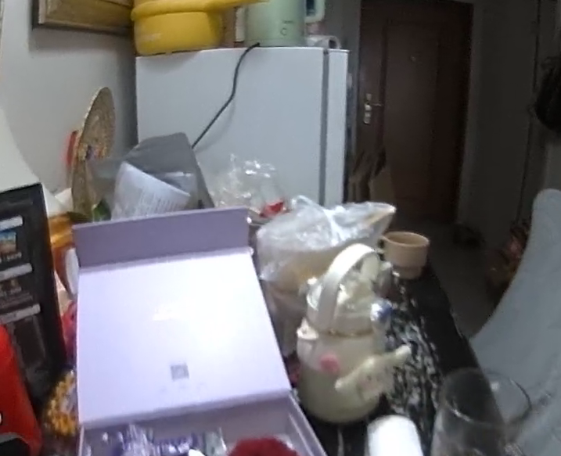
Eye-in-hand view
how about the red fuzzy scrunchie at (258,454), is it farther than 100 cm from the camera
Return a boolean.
false
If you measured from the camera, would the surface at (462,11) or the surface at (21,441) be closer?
surface at (21,441)
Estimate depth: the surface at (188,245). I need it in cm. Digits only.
60.6
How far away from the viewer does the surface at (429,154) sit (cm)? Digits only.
384.5
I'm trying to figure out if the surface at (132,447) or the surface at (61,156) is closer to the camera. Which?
surface at (132,447)
